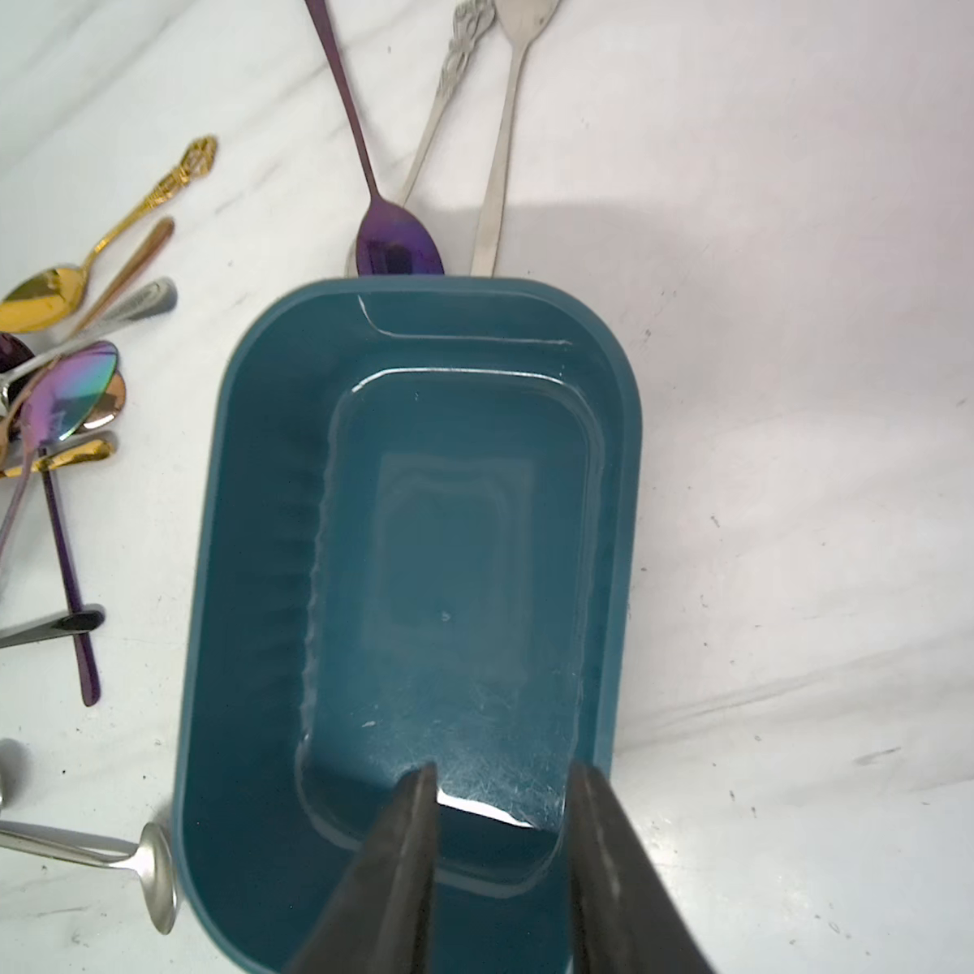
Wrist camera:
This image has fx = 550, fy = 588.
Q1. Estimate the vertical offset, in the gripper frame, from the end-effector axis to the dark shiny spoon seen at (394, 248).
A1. up by 6.7 cm

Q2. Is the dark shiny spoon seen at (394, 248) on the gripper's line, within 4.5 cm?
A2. no

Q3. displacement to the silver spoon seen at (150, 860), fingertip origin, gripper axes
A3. left by 19.1 cm; down by 21.5 cm; forward by 11.7 cm

